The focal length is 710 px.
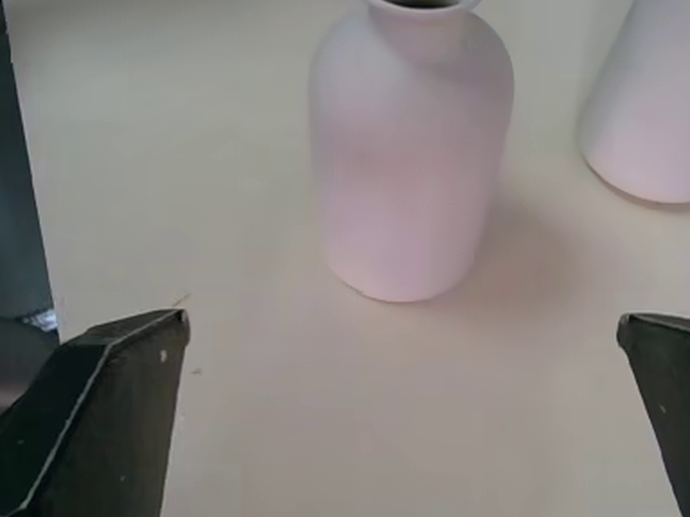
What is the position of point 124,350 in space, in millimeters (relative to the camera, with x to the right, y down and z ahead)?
(-25, 10, 79)

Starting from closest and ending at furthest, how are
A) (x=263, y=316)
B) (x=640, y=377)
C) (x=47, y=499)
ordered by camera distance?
(x=47, y=499), (x=640, y=377), (x=263, y=316)

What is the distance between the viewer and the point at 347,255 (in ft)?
0.980

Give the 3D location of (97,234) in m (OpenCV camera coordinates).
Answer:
(-0.116, -0.011, 0.333)

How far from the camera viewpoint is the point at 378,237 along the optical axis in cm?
27.9

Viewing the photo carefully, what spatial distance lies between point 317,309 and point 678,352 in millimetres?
225

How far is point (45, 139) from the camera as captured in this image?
0.372 metres

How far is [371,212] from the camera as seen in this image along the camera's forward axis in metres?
0.271

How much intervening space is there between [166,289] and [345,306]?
0.262 feet

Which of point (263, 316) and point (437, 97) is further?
point (263, 316)

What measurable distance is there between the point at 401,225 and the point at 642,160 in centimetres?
14.1

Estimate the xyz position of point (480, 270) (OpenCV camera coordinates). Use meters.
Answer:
(0.062, 0.005, 0.323)

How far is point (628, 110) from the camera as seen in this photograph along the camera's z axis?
0.330m

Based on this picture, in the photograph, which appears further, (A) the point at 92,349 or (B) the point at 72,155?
(B) the point at 72,155

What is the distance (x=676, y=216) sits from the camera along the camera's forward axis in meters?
0.351

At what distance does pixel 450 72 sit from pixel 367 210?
0.214 feet

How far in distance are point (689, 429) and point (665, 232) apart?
0.285m

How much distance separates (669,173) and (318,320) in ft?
0.589

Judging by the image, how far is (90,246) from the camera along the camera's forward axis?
328mm

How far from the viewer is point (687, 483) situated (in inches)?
3.38

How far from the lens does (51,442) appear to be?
0.062 m

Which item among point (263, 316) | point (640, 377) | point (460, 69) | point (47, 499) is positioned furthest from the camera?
point (263, 316)

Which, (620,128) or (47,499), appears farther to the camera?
(620,128)
